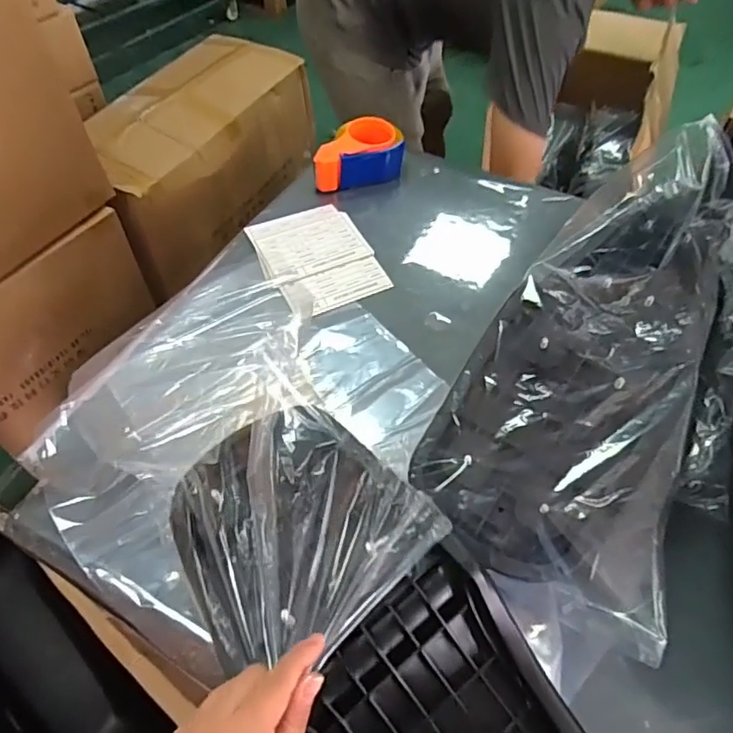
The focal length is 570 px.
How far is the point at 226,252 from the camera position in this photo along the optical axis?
79.3 cm

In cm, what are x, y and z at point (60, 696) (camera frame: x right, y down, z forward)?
(-45.6, 49.3, 84.5)

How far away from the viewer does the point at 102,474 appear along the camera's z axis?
590 millimetres

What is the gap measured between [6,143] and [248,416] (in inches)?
29.74

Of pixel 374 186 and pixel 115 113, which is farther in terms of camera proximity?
pixel 115 113

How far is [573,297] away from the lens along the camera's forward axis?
59.6 cm

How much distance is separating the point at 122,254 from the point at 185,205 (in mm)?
197

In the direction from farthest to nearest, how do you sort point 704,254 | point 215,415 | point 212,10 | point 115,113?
point 212,10, point 115,113, point 704,254, point 215,415

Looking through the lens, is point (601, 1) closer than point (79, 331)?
No

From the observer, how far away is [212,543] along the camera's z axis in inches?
18.67

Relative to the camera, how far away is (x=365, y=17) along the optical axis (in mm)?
1034

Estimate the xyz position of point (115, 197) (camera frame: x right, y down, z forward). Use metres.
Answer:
(-0.546, -0.368, 1.231)

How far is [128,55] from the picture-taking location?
87.52 inches

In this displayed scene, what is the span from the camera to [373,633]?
419 mm

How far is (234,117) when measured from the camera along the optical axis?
1.40m

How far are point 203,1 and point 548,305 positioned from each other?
8.254 feet

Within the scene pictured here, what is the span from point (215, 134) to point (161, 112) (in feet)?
0.48

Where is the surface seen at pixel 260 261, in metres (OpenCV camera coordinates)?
(-0.145, -0.143, 0.776)

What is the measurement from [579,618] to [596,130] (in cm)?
158.8

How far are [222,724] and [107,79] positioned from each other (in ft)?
8.07

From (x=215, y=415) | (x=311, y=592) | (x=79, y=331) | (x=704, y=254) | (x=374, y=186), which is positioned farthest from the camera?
(x=79, y=331)

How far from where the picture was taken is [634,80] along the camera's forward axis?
1.66 m
